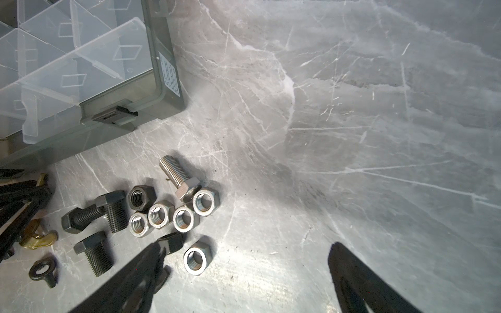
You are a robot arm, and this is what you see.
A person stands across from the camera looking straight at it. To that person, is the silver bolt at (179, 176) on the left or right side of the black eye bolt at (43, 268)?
left
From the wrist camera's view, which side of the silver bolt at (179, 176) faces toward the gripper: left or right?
right
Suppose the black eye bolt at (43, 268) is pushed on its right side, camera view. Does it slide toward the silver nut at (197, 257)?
no
